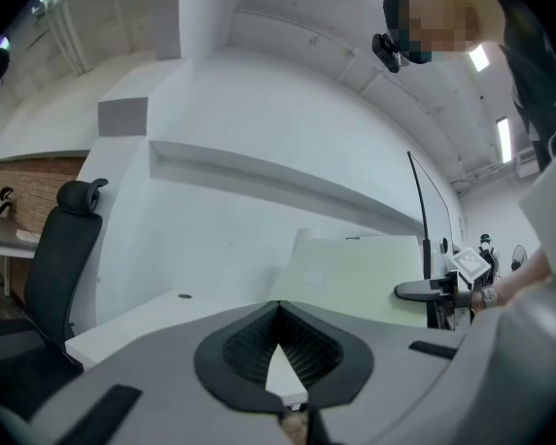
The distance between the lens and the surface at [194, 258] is 0.684 m.
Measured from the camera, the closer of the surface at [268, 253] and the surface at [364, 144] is the surface at [268, 253].
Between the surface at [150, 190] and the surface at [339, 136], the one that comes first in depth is the surface at [150, 190].
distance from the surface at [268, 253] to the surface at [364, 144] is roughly 1.253 m
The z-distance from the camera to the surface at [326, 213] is 0.997 m.
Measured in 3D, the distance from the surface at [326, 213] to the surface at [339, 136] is 0.647 m.
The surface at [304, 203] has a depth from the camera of 0.961 m.
